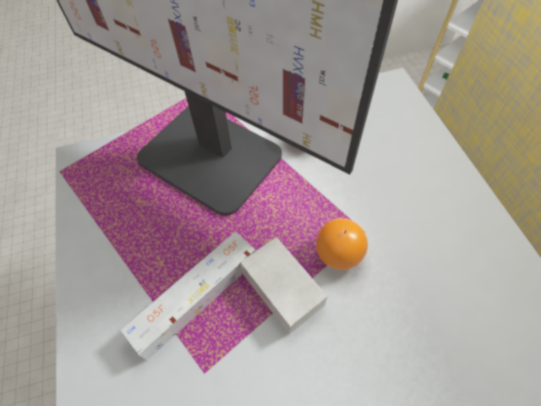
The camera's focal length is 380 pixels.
Input: what depth is the monitor at (249,76) at
A. 84.5 cm
B. 44.9 cm
C. 23.8 cm
Output: B. 44.9 cm
Input: From this vantage point, how far off is the box at (283,284)?
A. 51.3 cm
B. 33.9 cm
C. 77.7 cm
D. 22.4 cm
Output: A. 51.3 cm
Input: The spot at (343,208) vs the spot at (472,380): is the first one nearer the camera?
A. Yes
B. No
Output: B. No
Input: Along the viewing direction, how far away is the spot at (160,334)?
A. 23.4 cm
B. 48.7 cm
C. 70.3 cm
D. 33.7 cm
Output: B. 48.7 cm
Input: What depth would a depth sensor at the camera report for the spot at (39,284)?
A. 34.0 cm
B. 137.0 cm
C. 68.3 cm
Output: B. 137.0 cm
Input: distance from camera to the spot at (242,202)?
A. 104.2 cm
B. 62.3 cm
C. 174.6 cm
D. 292.3 cm
Output: B. 62.3 cm
